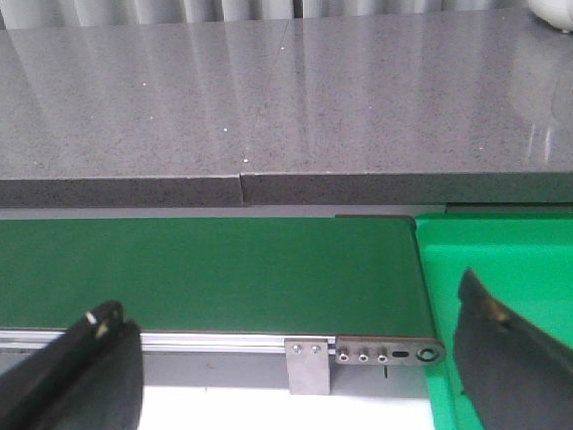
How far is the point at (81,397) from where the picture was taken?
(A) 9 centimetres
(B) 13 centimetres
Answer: (A) 9 centimetres
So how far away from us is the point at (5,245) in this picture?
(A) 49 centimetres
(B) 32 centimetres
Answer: (A) 49 centimetres
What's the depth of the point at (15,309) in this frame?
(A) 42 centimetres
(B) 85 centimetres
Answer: (A) 42 centimetres
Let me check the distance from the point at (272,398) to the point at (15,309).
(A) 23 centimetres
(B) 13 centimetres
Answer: (A) 23 centimetres
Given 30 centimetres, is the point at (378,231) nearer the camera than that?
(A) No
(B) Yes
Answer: (A) No
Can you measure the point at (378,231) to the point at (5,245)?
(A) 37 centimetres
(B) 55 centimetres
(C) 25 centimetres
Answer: (A) 37 centimetres
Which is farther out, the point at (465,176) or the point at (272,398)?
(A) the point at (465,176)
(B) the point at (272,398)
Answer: (A) the point at (465,176)
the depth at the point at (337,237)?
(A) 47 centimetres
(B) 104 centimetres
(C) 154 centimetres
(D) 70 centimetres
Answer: (A) 47 centimetres
